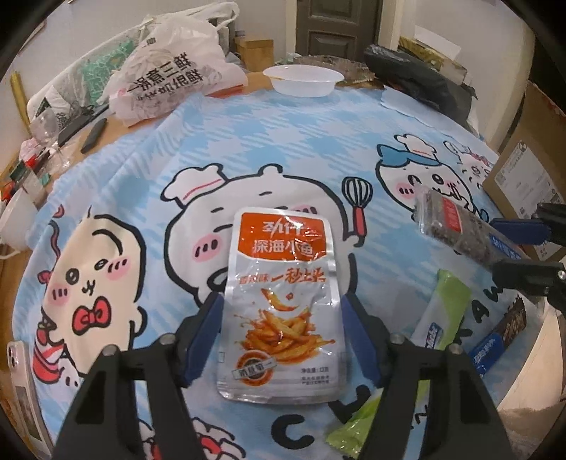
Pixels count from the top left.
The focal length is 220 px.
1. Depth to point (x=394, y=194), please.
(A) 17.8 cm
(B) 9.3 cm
A
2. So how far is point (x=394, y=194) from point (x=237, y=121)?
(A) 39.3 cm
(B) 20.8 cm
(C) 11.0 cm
B
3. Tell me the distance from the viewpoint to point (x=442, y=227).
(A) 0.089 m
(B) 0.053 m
A
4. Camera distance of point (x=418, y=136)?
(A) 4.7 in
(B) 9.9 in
B
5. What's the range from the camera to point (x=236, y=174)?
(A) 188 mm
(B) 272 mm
A
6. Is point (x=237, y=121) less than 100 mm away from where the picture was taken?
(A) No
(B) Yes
A
